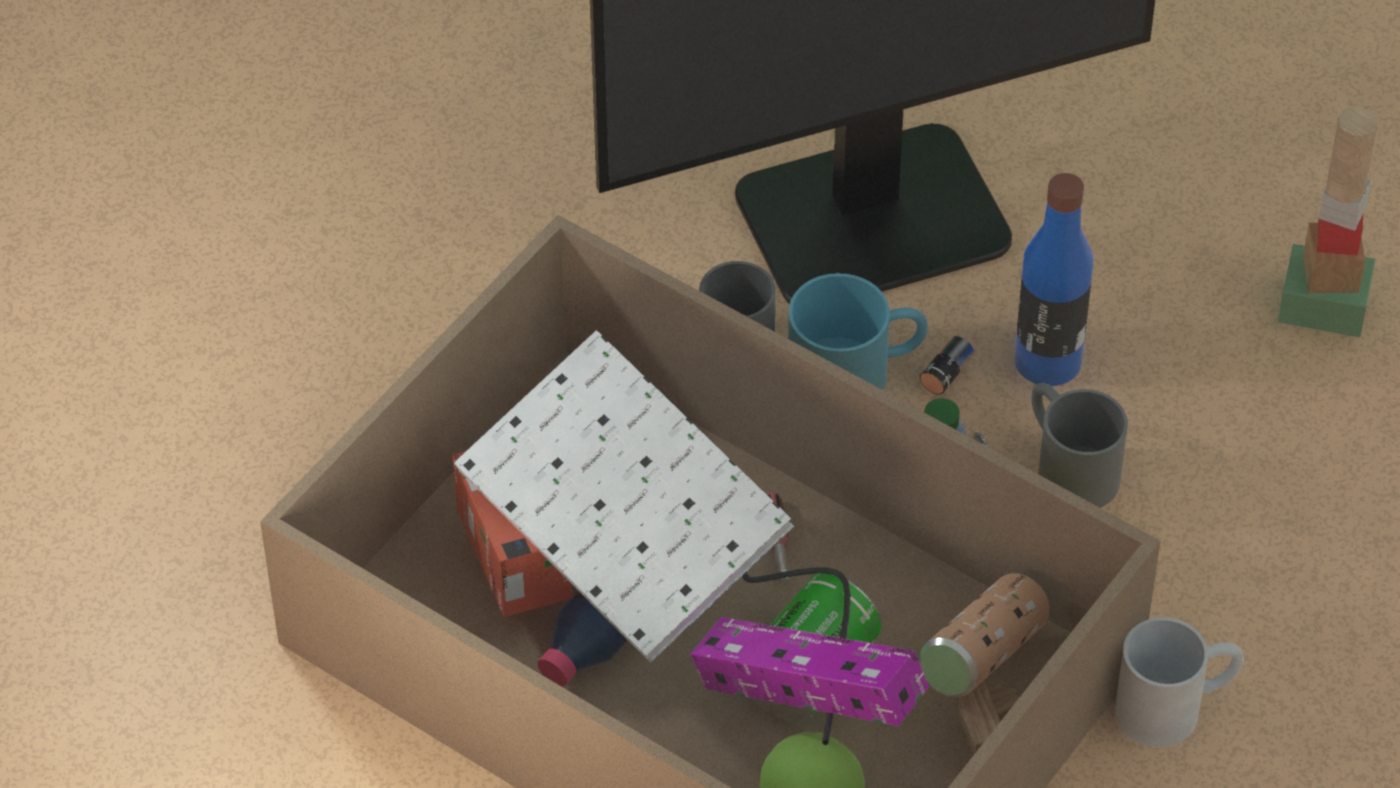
1. The box near column 810, row 670 is how far from the camera?
3.10 m
2. What is the depth value of the cylinder near column 1351, row 154?
3.35 m
3. Compute the depth of the battery near column 947, row 365 in camera coordinates.
3.46 m
4. I want to know how far the cylinder near column 1351, row 154 is from the battery near column 947, row 365.
0.39 m
5. From the camera, how far is the mug near column 1167, row 680?
3.28 m
6. From where this photo was taken, how far away is the point at column 628, row 662?
3.29 m
7. I need to know if the point at column 467, row 654 is closer than 2 m to the camera. (yes/no)
no
